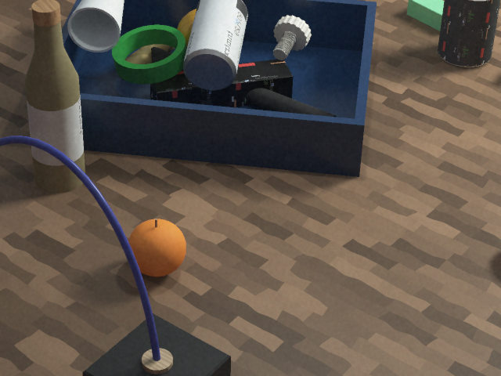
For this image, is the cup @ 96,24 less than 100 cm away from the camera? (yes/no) no
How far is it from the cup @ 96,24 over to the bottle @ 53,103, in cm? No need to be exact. approx. 29 cm
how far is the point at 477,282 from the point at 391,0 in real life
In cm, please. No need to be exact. approx. 63 cm
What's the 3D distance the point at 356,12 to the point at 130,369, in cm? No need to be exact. approx. 71 cm
